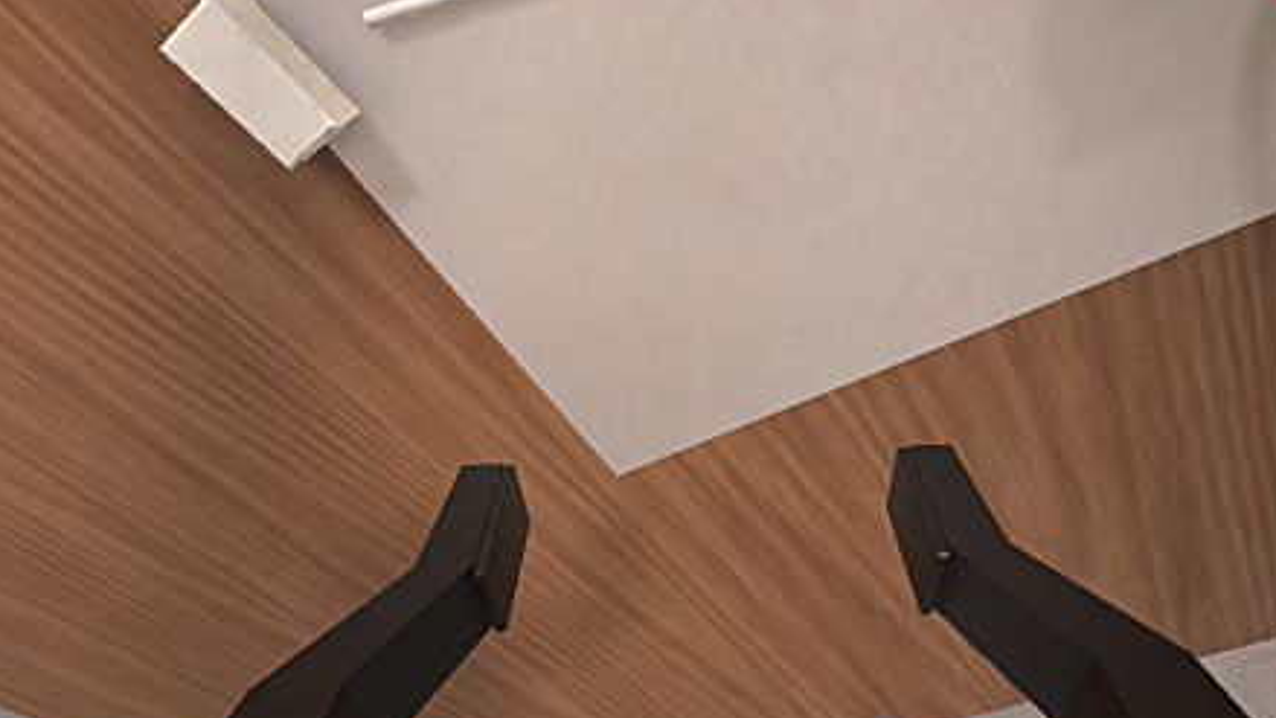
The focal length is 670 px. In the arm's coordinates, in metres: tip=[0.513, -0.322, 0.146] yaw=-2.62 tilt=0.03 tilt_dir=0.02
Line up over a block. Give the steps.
Block: pixel (260, 77)
Going straight down, the gripper lands at: (702, 201)
Error right in the image ≈ -0.132 m
Error up in the image ≈ 0.053 m
Image right, in the arm's axes = (cos(yaw), sin(yaw)) = (cos(-2.62), sin(-2.62)) = (-0.867, -0.498)
Image up, in the arm's axes = (-sin(yaw), cos(yaw)) = (0.498, -0.867)
Move = error right · image right + error up · image up = -0.132 · (-0.867, -0.498) + 0.053 · (0.498, -0.867) = (0.141, 0.020) m
New position = tip + move = (0.513, -0.322) + (0.141, 0.020) = (0.654, -0.302) m
Distance to move = √(0.141² + 0.020²) = 0.142 m
Lined up before the move (within 0.02 m)? 0.142 ≥ 0.02, so no
